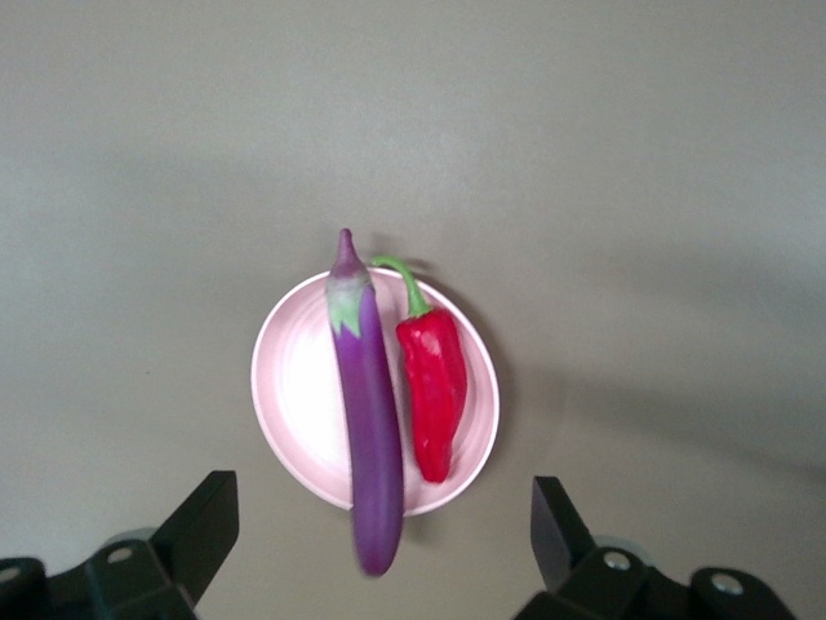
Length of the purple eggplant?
approximately 246mm
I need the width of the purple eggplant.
approximately 33mm
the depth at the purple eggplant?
approximately 343mm
